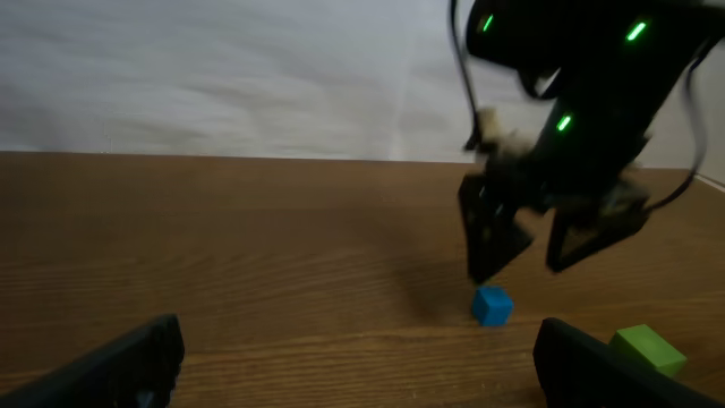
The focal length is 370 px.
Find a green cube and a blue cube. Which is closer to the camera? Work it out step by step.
Green cube: pixel (636, 340), depth: about 29.3 cm
Blue cube: pixel (492, 300), depth: about 34.8 cm
Comparison: 29.3 < 34.8
Closer: green cube
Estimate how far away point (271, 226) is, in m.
0.46
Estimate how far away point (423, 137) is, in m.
0.68
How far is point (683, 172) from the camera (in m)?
0.87
